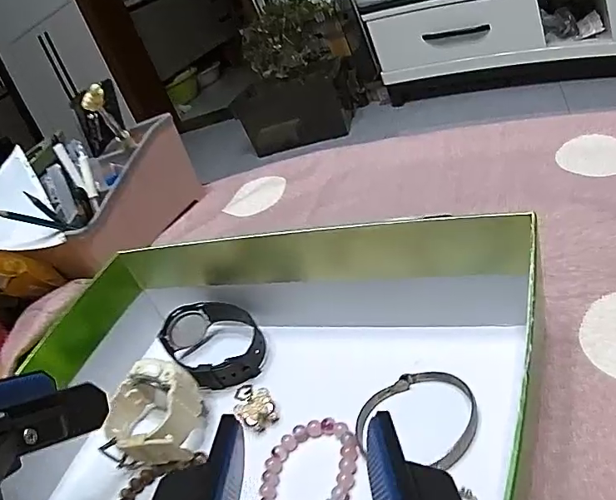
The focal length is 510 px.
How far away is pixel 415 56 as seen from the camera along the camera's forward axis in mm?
1678

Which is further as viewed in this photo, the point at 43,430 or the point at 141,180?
the point at 141,180

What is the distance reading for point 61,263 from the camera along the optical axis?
0.48m

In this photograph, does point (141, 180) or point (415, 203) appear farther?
point (141, 180)

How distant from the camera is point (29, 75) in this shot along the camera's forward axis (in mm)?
2603

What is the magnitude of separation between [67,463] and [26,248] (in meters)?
0.23

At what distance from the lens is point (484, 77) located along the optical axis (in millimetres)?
1681

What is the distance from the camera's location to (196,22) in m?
3.32

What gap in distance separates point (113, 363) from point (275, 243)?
0.15 m

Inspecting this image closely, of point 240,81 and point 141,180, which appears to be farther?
point 240,81

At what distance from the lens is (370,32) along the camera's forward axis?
1.67m

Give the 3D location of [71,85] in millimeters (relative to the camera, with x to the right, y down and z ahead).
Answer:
(-1325, -955, 2575)

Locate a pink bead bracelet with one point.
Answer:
[270,472]

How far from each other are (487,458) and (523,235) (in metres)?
0.10

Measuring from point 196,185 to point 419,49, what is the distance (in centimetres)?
135.4

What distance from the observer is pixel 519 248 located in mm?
230

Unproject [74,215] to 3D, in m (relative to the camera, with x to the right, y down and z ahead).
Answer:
(-0.239, -0.039, 0.489)

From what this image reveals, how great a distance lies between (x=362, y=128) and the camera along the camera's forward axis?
178.2 cm
